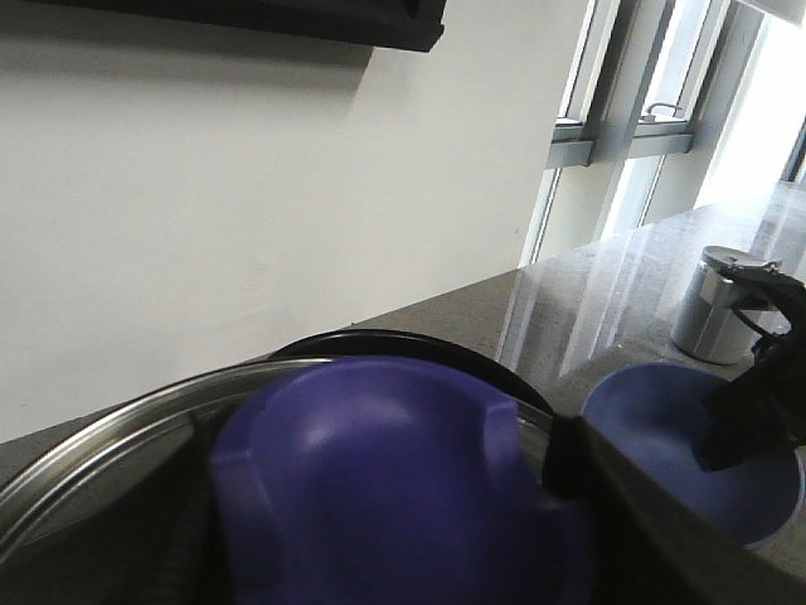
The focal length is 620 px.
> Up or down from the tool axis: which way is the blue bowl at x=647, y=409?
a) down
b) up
a
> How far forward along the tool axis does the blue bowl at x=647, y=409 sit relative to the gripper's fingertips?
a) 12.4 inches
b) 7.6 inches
a
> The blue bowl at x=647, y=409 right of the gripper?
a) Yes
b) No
a
